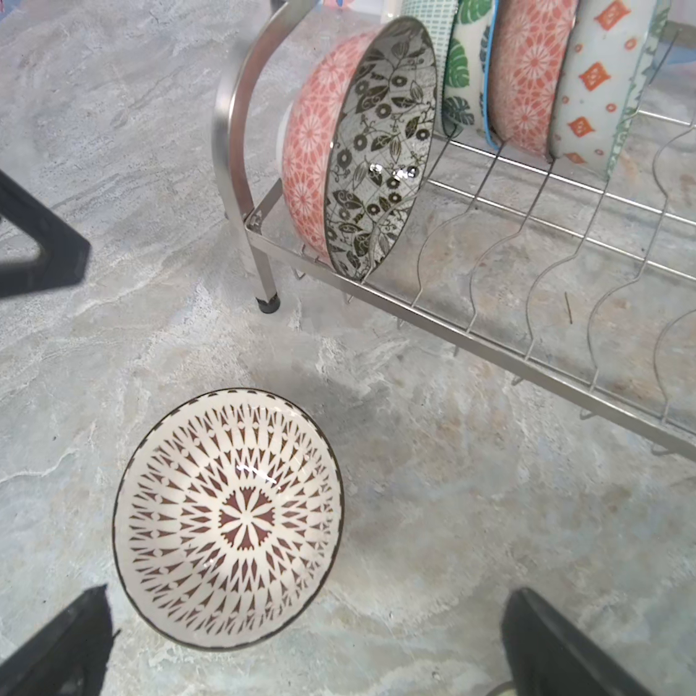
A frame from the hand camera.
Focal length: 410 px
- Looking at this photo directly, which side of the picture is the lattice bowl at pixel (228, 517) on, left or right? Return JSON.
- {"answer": "left"}
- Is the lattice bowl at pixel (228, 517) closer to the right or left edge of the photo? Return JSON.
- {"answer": "left"}
